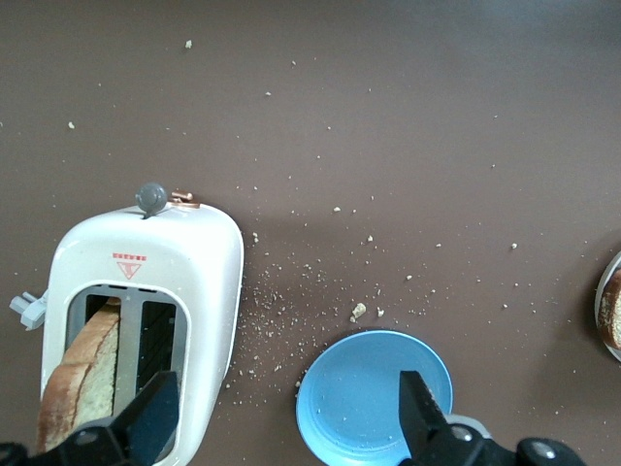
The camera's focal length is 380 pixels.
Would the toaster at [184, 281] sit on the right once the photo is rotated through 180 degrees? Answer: yes
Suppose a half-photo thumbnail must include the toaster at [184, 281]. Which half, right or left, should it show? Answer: left
